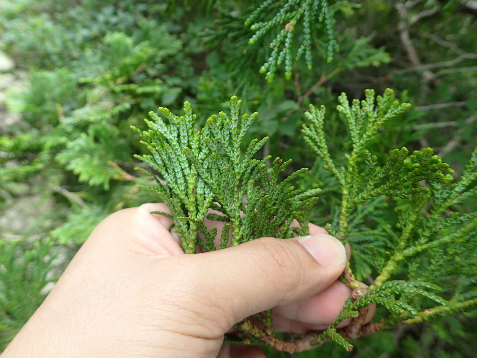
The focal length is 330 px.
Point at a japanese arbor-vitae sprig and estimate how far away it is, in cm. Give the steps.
Location: (221, 180)
Opposite edges: (147, 122), (305, 233)
Apparent size = √((305 - 147)² + (233 - 122)²) = 193 px
Real size ≈ 7.6 cm
Depth = focal length × real size / apparent size = 330 × 7.6 / 193 = 13.0 cm
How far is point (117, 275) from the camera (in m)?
0.127
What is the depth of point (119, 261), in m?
0.132
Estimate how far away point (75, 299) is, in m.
0.126
